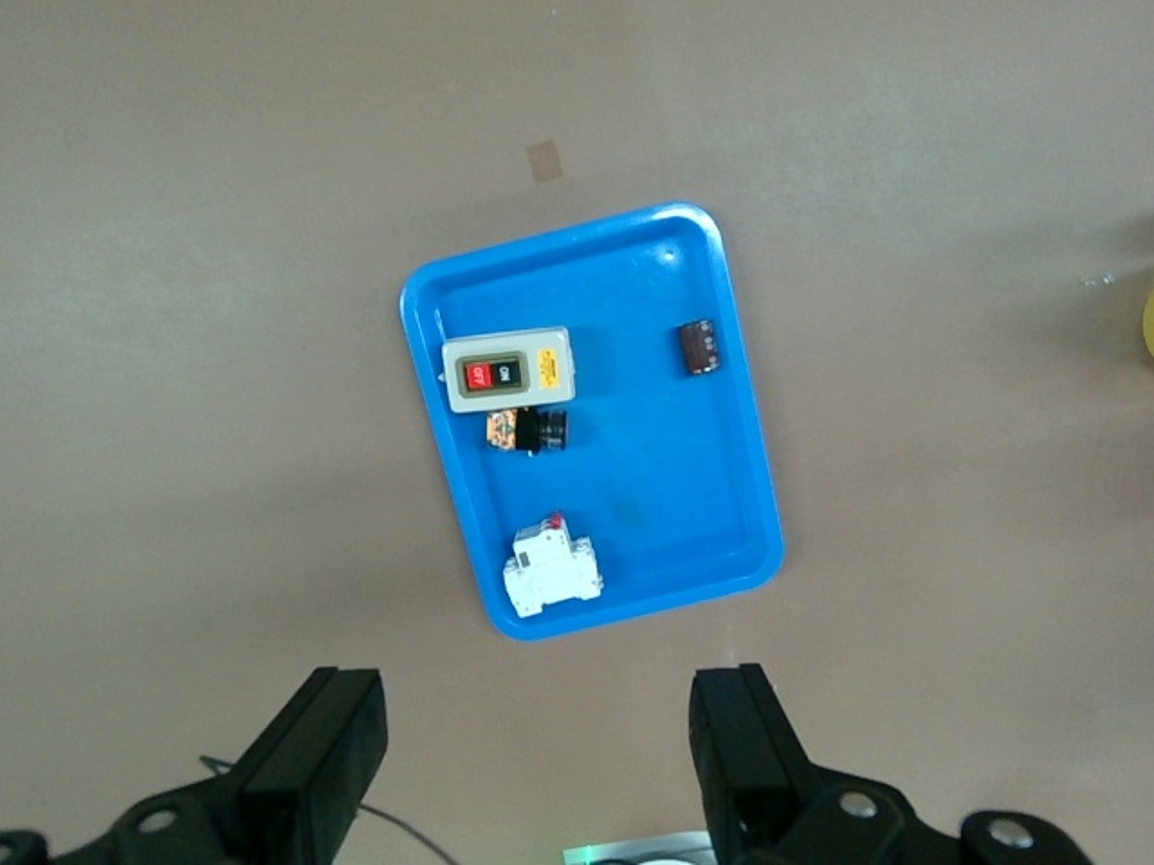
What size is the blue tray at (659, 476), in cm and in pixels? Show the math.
Actual size ≈ 33.2 cm
Opposite edges: (550, 232), (645, 613)
Size in pixels = sqrt((645 - 550)^2 + (613 - 232)^2) = 393 px
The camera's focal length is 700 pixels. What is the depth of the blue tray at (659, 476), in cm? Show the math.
Distance = focal length * actual size / size in pixels = 700 * 33.2 / 393 = 59.1 cm
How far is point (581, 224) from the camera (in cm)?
57.3
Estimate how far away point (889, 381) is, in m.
0.606
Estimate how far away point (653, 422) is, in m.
0.610
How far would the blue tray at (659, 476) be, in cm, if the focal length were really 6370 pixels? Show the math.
Distance = focal length * actual size / size in pixels = 6370 * 33.2 / 393 = 538.1 cm
